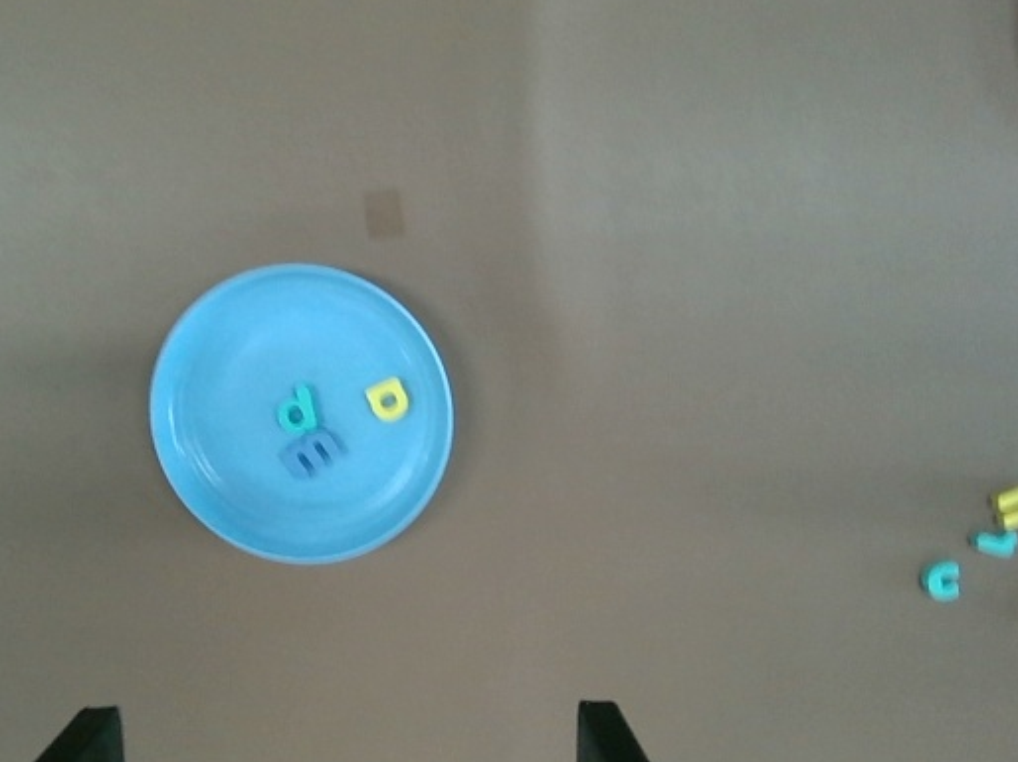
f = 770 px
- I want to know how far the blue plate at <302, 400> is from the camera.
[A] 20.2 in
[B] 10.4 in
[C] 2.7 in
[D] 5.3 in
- A
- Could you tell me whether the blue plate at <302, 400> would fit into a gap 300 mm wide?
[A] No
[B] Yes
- B
